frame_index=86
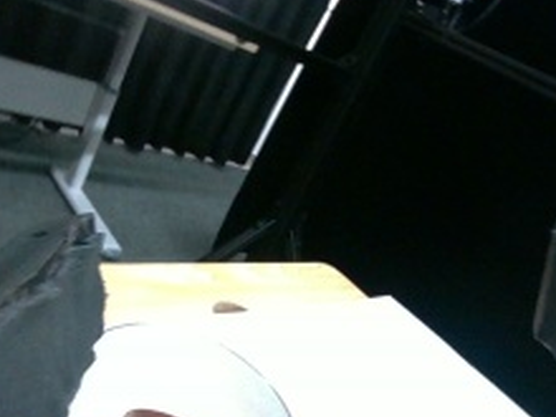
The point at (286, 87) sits nine feet from the camera.
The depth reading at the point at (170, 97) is eight feet.
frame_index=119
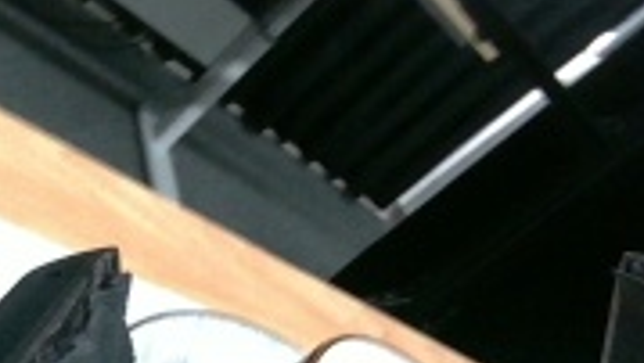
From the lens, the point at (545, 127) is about five feet away.
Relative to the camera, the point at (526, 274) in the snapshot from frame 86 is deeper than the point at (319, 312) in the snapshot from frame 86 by two feet.
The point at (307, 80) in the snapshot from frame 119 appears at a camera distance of eight feet.
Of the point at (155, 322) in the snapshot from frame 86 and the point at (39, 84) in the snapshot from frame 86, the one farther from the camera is the point at (39, 84) in the snapshot from frame 86.
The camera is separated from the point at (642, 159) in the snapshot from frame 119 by five feet.
